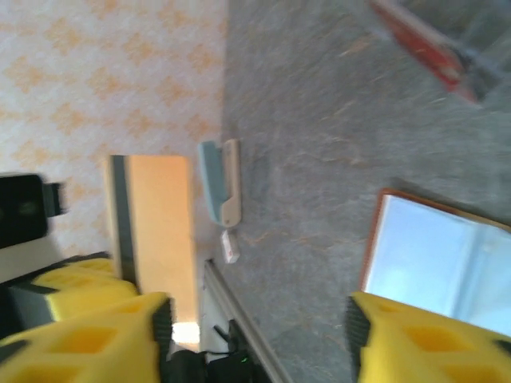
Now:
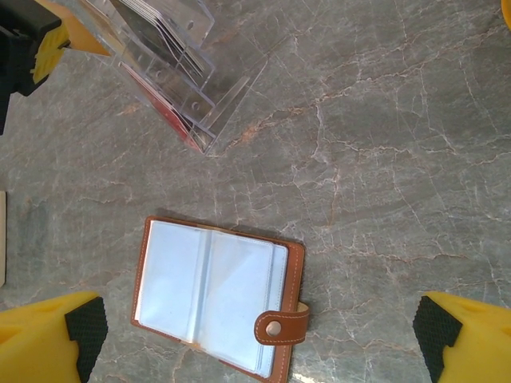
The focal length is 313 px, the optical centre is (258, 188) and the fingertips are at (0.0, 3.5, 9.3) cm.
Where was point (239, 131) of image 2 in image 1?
out of view
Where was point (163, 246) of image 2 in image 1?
[402, 230]
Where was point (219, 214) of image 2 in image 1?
[503, 201]
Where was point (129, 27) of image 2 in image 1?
out of view
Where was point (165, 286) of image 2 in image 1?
[404, 279]
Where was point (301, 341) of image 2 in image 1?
out of view
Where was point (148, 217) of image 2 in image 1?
[383, 189]
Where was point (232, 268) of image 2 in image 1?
out of view
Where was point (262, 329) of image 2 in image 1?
out of view
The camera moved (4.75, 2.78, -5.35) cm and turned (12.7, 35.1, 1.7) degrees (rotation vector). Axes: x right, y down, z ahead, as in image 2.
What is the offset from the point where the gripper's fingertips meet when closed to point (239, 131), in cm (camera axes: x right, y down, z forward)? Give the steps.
Match in image 1: out of view, so can't triangulate
Estimated depth ≈ 26.8 cm
Right of the camera = (x − centre x) × depth ÷ focal length = (239 − 258) × 26.8 ÷ 313 = -1.6 cm
Down from the camera = (y − centre y) × depth ÷ focal length = (131 − 188) × 26.8 ÷ 313 = -4.9 cm
From the fingertips = (right, down, depth) − fingertips = (-1.6, -4.9, 26.8) − (0.0, 3.5, 9.3) = (-1.6, -8.4, 17.5) cm
Between the fingers? no
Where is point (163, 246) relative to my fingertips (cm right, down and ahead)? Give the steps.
Match in image 1: (402, 230)
Lens distortion: small
With the camera's turn undone = (402, 230) rotated by (-12.7, -35.1, -1.7) degrees = (204, 298)
Parallax in y = 298 − 246 = 52 px
Pixels from centre = 298 − 188 = 110 px
Depth = (focal length × move down − pixels from centre × move ahead) ÷ parallax = (313 × 2.78 − 110 × (-5.35)) ÷ 52 = (870.14 − (-588.5)) ÷ 52 = 1458.64 ÷ 52 = 28.1 cm
Right of the camera = (x − centre x) × depth ÷ focal length = (163 − 258) × 28.1 ÷ 313 = -8.5 cm
Down from the camera = (y − centre y) × depth ÷ focal length = (246 − 188) × 28.1 ÷ 313 = 5.2 cm
From the fingertips = (right, down, depth) − fingertips = (-8.5, 5.2, 28.1) − (0.0, 3.5, 9.3) = (-8.5, 1.7, 18.8) cm
Between the fingers? no
